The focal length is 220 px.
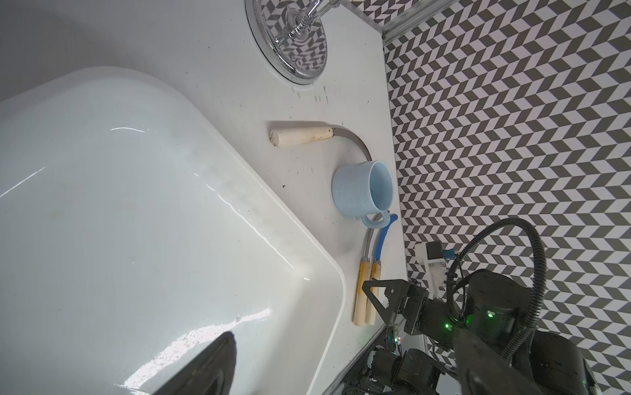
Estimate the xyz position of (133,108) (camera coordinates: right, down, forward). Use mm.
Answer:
(-184, -89, 205)

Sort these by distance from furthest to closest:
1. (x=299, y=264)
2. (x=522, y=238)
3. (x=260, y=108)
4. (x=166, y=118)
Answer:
(x=522, y=238) → (x=299, y=264) → (x=260, y=108) → (x=166, y=118)

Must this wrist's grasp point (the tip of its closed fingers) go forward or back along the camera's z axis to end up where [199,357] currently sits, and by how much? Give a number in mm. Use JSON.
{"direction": "back", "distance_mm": 18}

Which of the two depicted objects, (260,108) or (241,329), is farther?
(260,108)

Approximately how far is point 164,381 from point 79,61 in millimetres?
302

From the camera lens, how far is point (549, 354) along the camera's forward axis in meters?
0.253

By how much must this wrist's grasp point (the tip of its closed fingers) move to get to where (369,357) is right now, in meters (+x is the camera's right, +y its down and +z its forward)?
(0.083, 0.256, 0.397)

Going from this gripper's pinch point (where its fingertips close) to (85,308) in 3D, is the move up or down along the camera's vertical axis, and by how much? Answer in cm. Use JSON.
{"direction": "down", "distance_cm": 3.1}

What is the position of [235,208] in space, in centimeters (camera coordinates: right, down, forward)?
(-13.0, -0.1, 29.7)

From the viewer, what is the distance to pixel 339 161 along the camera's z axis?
0.465 metres

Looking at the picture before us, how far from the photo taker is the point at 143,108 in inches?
8.15

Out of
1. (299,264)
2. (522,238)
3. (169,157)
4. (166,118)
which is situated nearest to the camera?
(166,118)

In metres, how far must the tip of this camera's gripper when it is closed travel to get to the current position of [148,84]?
0.233

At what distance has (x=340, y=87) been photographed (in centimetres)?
47.3

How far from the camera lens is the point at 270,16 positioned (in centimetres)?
32.4

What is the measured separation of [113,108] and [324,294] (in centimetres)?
32.8

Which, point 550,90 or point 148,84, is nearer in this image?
point 148,84

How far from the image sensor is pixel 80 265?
19.4 cm

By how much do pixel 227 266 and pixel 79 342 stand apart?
134 millimetres

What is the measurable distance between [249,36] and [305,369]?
44.7cm

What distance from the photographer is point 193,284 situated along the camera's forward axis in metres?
0.259

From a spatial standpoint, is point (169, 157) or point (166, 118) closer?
point (166, 118)

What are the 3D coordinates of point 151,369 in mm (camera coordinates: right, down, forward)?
(-189, 155, 228)

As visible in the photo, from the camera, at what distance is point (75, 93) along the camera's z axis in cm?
16.3

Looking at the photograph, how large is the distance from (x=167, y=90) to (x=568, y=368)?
484mm

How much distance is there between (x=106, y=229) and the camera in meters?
0.206

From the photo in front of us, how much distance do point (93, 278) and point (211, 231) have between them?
105 mm
